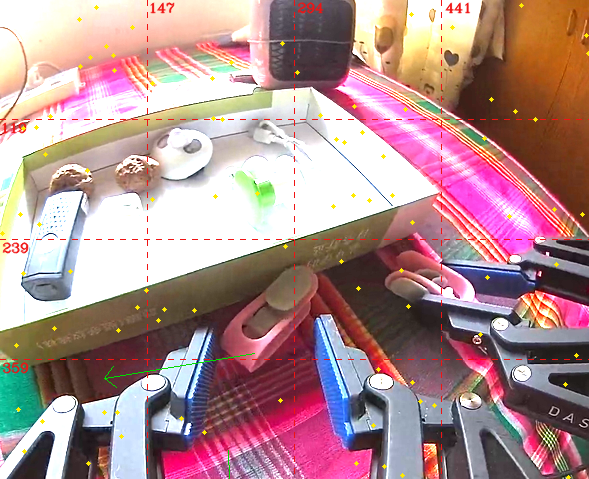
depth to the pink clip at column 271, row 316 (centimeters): 12
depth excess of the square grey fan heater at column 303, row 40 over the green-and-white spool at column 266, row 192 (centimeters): 11
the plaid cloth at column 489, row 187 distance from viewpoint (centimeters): 25
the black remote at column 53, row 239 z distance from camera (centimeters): 12
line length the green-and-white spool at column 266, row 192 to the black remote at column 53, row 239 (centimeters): 12
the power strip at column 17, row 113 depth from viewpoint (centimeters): 25
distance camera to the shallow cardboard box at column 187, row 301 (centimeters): 12
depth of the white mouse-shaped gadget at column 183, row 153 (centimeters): 19
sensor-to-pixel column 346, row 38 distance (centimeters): 28
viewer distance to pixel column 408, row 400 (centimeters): 7
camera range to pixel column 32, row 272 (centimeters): 11
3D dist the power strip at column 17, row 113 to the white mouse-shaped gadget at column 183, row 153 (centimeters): 31
